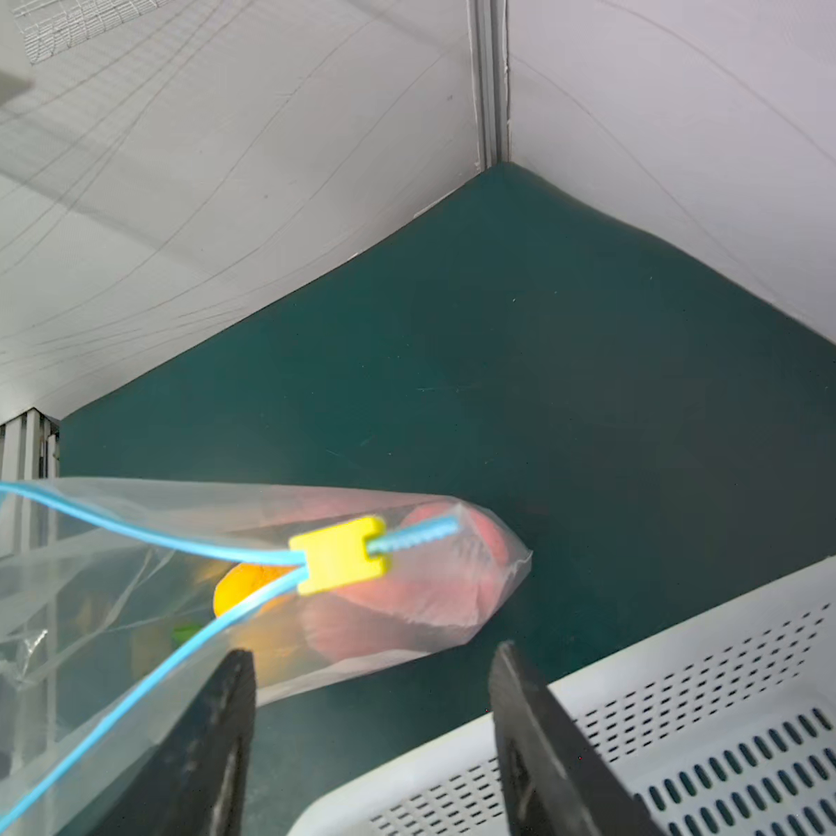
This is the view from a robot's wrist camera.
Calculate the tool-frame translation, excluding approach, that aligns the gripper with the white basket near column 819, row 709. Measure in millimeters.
270 millimeters to the right and 182 millimeters down

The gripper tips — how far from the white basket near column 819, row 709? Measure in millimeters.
~344 millimeters

